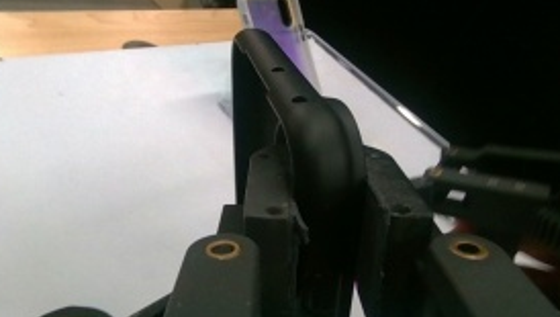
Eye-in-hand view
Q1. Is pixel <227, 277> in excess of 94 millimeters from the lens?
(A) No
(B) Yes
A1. (A) No

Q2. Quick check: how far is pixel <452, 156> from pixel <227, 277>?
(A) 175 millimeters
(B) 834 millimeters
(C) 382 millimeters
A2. (A) 175 millimeters

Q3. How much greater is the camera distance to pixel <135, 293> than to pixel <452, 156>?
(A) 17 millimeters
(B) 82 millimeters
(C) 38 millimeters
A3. (C) 38 millimeters

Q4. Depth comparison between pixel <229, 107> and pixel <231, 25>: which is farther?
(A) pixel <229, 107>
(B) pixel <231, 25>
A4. (B) pixel <231, 25>

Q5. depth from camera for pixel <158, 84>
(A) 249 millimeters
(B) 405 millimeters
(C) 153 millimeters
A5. (B) 405 millimeters

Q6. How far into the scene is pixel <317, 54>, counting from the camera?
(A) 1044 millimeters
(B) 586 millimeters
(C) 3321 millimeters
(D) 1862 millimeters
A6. (B) 586 millimeters

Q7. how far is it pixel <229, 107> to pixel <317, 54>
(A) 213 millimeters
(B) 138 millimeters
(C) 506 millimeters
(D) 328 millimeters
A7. (A) 213 millimeters

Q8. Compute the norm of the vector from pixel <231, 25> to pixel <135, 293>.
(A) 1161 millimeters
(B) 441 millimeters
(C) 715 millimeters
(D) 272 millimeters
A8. (B) 441 millimeters

